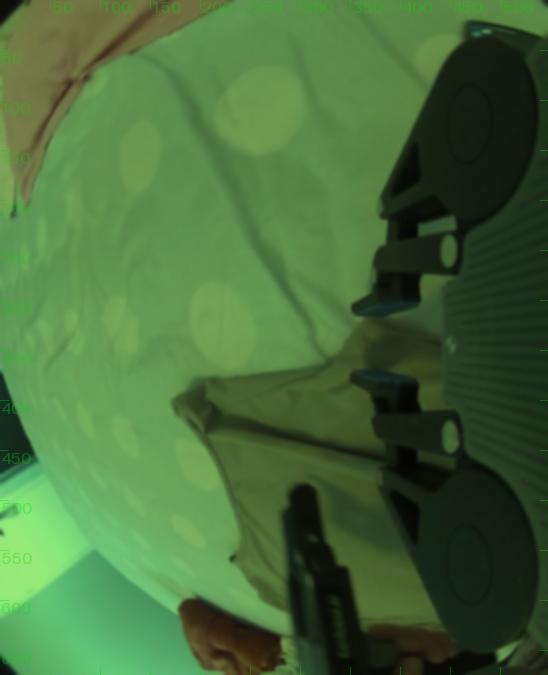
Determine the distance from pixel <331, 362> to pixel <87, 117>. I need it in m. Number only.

0.393

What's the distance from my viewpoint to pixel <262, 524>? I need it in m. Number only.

0.305

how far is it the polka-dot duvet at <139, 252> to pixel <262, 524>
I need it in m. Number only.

0.308

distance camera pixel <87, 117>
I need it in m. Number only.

0.247

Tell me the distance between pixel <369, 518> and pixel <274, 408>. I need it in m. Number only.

0.128

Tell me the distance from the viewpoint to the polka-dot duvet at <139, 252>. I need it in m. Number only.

0.263

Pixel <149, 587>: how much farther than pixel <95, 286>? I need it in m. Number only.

0.508

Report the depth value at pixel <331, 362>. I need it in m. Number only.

0.205

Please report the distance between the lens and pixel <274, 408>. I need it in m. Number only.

0.237

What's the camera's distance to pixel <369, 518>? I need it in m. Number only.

0.232

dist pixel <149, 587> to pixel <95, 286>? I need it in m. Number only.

1.142

